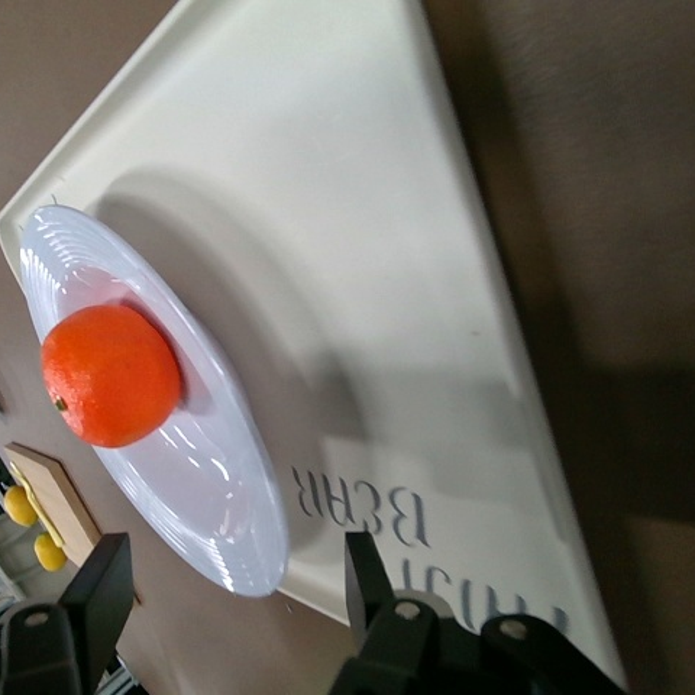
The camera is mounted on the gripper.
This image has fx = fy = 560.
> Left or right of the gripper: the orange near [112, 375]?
Left
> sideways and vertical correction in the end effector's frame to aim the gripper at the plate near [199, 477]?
Left: 3.3cm, then down: 3.7cm
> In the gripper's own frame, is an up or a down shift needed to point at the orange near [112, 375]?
Up
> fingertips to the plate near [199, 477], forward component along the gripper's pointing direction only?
17.2cm
